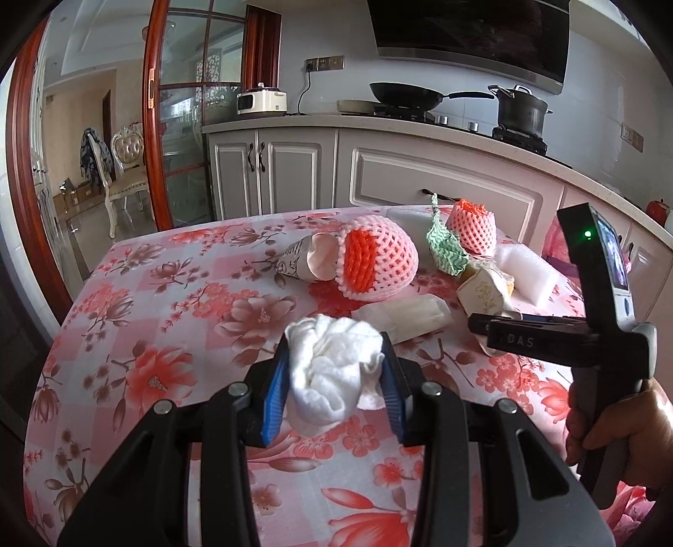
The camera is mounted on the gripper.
1. need distance point (364, 189) to the crumpled white tissue wad at pixel (332, 370)
No need to be exact.
About 83 cm.
2. the camera and point (296, 314) less than 20 cm apart?
no
3. depth of the crumpled white tissue wad at pixel (332, 370)
No need to be exact.
It's 9 cm away.
4. When you look at this picture and think about how far things are from the camera, which would you say is nearer, point (364, 189) or point (413, 347)?
Point (413, 347), it seems.
5. What's the distance from my viewpoint to point (128, 279)? No need to be exact.
The depth is 29 cm.
6. Is point (160, 189) more distant from the camera than 200 cm?
no
7. In this picture, how far from the camera is point (329, 243)? No need to be exact.
It's about 26 cm away.
8. How far into the scene is point (364, 78), counting from the camera? No need to be exact.
Its depth is about 110 cm.
